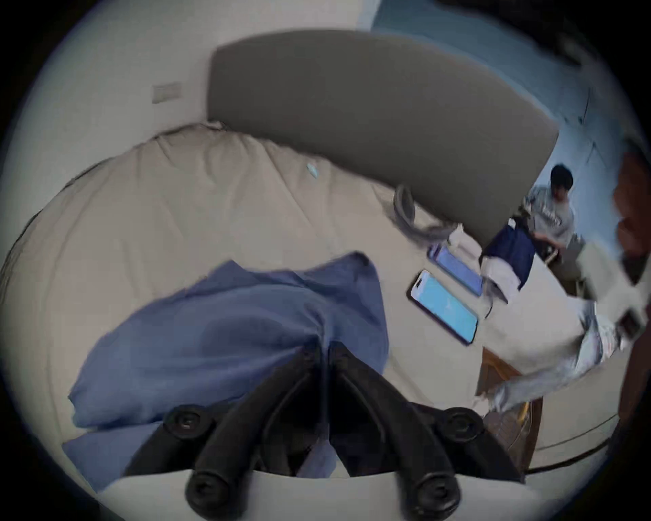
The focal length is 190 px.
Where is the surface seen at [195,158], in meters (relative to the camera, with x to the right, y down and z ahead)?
(-0.415, -0.326, 0.466)

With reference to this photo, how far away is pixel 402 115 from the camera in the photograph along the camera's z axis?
0.39 meters

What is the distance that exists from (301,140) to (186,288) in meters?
0.62

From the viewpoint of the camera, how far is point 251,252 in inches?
11.27

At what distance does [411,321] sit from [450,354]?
9.2cm

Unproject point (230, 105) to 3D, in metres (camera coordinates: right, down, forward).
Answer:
(-0.463, -0.754, 0.660)

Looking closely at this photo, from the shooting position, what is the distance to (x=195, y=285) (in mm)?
223

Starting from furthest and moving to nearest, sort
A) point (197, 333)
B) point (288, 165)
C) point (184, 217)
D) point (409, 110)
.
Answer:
point (288, 165) → point (409, 110) → point (184, 217) → point (197, 333)

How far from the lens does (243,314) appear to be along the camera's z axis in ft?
0.67

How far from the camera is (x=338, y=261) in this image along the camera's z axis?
30.5 cm

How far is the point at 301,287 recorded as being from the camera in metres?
0.26

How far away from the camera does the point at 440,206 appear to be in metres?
0.49

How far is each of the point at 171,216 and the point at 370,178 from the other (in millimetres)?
552

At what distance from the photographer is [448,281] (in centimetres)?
35.5

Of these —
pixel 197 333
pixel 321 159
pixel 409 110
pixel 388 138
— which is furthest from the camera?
pixel 321 159

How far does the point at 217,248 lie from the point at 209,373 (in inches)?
7.38

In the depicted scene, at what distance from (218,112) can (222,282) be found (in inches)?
41.29

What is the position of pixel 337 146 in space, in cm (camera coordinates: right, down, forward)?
(3.8, -37.0, 55.4)

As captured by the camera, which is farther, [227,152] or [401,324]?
[227,152]

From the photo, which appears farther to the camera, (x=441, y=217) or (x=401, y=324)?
(x=441, y=217)

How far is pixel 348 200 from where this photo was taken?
449 millimetres

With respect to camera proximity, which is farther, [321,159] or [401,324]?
[321,159]

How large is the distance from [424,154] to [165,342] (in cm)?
65.4
